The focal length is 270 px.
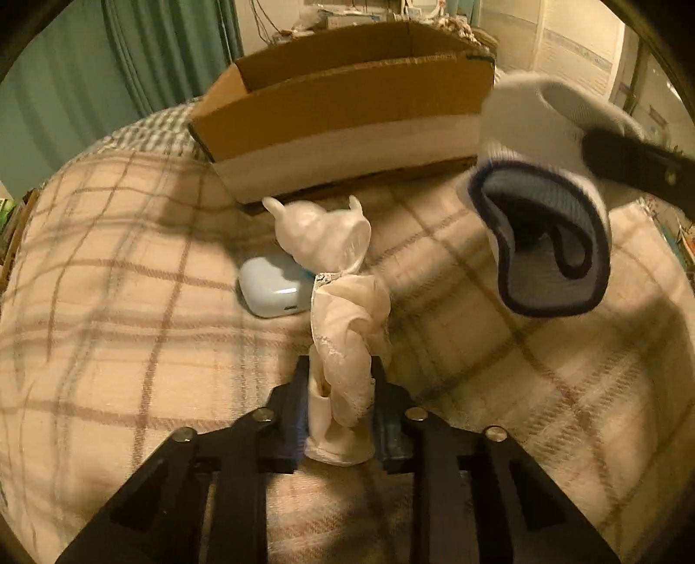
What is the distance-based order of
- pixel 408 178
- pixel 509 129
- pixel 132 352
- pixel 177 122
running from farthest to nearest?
pixel 177 122 > pixel 408 178 > pixel 132 352 > pixel 509 129

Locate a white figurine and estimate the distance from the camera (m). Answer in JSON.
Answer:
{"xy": [322, 239], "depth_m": 0.149}

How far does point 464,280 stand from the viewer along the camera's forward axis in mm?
133

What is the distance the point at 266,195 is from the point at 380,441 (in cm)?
19.1

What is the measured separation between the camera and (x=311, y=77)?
0.383 feet

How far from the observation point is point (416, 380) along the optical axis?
4.72 inches

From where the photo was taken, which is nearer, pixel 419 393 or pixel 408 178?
pixel 419 393

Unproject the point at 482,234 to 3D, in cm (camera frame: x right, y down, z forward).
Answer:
(8.6, -3.7, 13.9)

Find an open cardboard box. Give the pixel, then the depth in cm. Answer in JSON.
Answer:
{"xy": [348, 117], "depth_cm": 14.4}

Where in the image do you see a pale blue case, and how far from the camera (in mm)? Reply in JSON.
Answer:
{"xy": [272, 291], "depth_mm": 158}

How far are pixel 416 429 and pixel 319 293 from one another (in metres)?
0.073

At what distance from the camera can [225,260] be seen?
0.182 metres

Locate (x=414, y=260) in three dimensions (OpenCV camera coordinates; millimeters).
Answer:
(47, -22, 158)

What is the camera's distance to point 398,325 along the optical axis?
0.469ft

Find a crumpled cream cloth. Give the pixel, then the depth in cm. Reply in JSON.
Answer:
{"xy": [343, 347], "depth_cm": 10.3}

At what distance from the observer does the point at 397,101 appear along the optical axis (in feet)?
0.440

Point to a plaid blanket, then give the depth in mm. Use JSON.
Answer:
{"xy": [130, 313], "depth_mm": 117}

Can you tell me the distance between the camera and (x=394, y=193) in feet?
0.673

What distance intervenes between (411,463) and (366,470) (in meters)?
0.041

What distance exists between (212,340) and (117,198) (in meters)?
0.183

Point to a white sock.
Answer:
(543, 217)

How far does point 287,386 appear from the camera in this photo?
0.097 m

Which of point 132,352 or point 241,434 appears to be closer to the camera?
point 241,434
